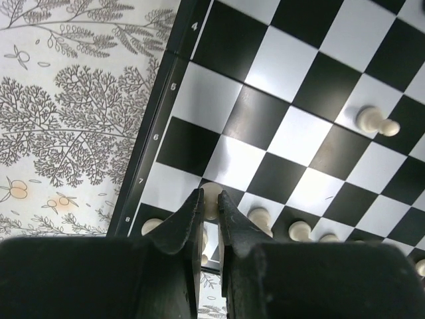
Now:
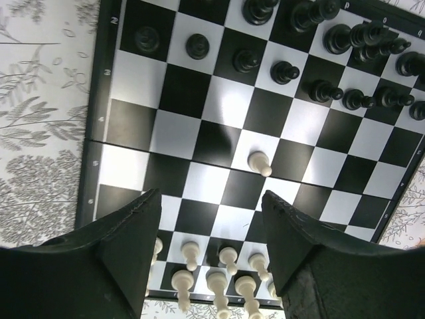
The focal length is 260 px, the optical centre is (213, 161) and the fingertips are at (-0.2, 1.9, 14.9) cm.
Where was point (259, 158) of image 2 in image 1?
[375, 114]
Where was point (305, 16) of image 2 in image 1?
out of view
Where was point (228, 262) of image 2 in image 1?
[300, 239]
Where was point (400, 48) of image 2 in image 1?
out of view
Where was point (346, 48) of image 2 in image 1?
out of view
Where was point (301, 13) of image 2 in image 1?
out of view
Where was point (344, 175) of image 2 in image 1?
out of view
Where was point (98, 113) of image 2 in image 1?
[194, 17]
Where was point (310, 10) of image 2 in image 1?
out of view
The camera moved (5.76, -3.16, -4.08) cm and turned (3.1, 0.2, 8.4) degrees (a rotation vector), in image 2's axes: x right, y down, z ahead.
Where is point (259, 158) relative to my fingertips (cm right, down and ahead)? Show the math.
In image 1: (375, 114)
Lens distortion: small
Without the rotation = (375, 114) rotated by (-3.1, -0.2, -8.4) degrees = (365, 106)
Disparity in x = 365 - 259 = 106 px
Pixels from centre = 365 - 213 = 152 px
Depth = (focal length * move right - pixels from centre * move ahead) / disparity = (260 * 5.76 - 152 * (-4.08)) / 106 = (1497.6 - (-620.16)) / 106 = 2117.76 / 106 = 20.0 cm
Right of the camera = (x - centre x) * depth / focal length = (259 - 213) * 20.0 / 260 = 3.5 cm
Down from the camera = (y - centre y) * depth / focal length = (158 - 161) * 20.0 / 260 = -0.2 cm
Offset = (right, down, depth) - fingertips = (3.5, -0.2, 20.0) - (-0.2, 1.9, 14.9) = (3.7, -2.1, 5.1) cm
Between the fingers? no
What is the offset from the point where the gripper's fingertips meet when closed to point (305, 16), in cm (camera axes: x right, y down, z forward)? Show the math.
In image 1: out of view, so can't triangulate
Depth ≈ 16.1 cm
Right of the camera ≈ 5.8 cm
Down from the camera ≈ -9.1 cm
Offset = (right, down, depth) - fingertips = (5.8, -9.1, 16.1) - (-0.2, 1.9, 14.9) = (6.0, -11.0, 1.2) cm
Between the fingers? no
